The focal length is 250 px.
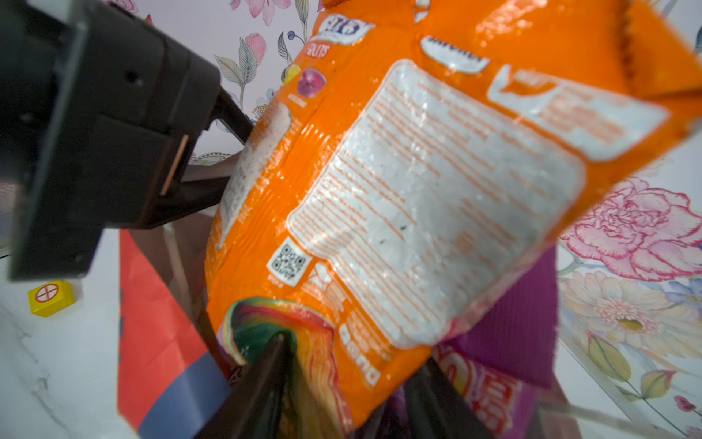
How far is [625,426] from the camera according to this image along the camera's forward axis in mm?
335

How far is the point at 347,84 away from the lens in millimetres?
84

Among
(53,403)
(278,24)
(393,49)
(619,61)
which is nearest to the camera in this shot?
(619,61)

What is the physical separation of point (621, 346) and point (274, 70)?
0.669m

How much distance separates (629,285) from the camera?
341mm

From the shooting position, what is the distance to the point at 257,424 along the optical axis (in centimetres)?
6.7

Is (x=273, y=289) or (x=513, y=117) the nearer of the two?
(x=513, y=117)

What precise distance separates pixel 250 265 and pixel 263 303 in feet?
0.043

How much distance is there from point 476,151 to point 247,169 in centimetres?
8.3

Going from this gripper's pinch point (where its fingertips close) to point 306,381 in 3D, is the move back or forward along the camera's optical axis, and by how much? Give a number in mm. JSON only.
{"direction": "back", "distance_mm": 18}

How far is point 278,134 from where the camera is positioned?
95 millimetres

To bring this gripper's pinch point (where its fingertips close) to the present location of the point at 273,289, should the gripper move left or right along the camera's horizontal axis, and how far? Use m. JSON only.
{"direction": "left", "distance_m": 0.023}

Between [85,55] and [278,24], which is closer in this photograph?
[85,55]

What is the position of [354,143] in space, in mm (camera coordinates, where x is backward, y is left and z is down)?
(-78, -4, -20)

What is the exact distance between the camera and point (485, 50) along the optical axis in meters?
0.063

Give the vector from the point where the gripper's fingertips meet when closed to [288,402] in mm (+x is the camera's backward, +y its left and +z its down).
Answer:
(13, 19, 9)

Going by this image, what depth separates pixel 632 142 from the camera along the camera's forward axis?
0.049 meters

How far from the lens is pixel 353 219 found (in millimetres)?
75

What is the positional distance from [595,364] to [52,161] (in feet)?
2.090

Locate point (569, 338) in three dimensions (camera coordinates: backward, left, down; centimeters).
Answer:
(-41.1, -37.9, 19.9)

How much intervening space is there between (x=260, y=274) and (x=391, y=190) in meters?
0.050

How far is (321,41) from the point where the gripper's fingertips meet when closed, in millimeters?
113

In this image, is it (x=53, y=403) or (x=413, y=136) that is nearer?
(x=413, y=136)

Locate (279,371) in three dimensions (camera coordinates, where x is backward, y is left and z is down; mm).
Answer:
(-82, 21, 50)

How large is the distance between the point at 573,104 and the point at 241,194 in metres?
0.101

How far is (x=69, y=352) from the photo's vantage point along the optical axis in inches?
10.91

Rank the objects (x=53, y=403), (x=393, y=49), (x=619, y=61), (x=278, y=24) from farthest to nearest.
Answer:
1. (x=278, y=24)
2. (x=53, y=403)
3. (x=393, y=49)
4. (x=619, y=61)
